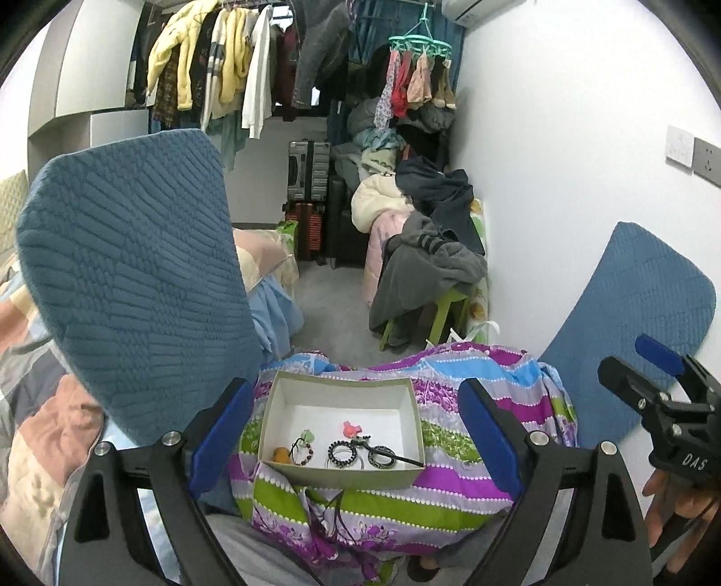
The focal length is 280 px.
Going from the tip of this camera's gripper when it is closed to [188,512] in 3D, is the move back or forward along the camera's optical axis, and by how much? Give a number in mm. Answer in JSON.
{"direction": "back", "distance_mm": 88}

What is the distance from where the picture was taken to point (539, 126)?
0.66 metres

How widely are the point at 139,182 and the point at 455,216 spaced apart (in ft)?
3.85

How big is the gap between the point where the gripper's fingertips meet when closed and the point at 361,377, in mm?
487

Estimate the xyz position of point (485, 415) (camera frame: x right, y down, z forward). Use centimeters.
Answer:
(4.6, 4.0, 8.5)

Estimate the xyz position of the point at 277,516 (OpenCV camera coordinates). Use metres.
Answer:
(-0.105, 0.292, 0.285)

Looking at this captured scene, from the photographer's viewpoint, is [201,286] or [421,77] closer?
[201,286]

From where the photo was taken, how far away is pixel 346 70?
1.13 meters

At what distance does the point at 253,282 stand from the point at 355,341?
0.81 m

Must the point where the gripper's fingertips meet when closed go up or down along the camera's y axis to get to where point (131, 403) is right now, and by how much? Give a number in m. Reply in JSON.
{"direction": "down", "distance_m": 0.060}

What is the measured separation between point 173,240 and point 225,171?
5.292 ft

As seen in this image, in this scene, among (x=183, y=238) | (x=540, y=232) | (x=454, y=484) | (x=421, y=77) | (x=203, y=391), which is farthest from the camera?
(x=421, y=77)

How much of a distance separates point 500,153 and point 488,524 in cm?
128.7

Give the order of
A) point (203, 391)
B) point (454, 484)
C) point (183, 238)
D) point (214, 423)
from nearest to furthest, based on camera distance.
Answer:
point (214, 423) → point (183, 238) → point (203, 391) → point (454, 484)

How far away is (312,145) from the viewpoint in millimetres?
1472

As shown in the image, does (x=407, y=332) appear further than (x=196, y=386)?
Yes

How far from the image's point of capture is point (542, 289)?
72.5 centimetres

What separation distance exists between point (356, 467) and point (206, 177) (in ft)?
1.72

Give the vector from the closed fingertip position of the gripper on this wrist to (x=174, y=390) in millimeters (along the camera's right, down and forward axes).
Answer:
(-210, 67, 133)

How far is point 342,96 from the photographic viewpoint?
1.21m

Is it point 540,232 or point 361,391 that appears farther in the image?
point 540,232

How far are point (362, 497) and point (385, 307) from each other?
0.84m

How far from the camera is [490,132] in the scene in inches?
40.02

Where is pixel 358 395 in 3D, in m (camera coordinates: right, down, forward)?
(0.008, 0.171, 0.496)

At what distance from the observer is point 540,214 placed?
2.390 ft

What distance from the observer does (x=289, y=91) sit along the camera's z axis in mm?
1211

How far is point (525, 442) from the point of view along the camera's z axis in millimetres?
67
